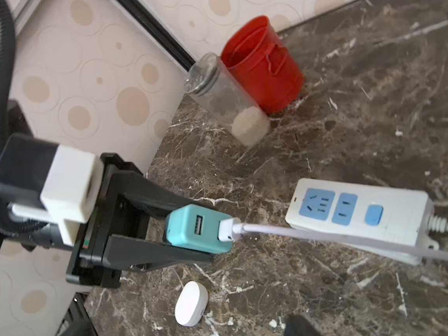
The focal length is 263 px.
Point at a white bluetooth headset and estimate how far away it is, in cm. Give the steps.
Pixel: (191, 304)
Edges: (178, 298), (204, 310)
Apparent size = √((204 - 178)² + (310 - 298)²) = 29 px
True size ≈ 4.4 cm
Depth = focal length × true size / apparent size = 263 × 4.4 / 29 = 39.9 cm
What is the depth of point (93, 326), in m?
0.60
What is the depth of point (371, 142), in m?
0.32
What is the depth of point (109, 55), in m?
0.73
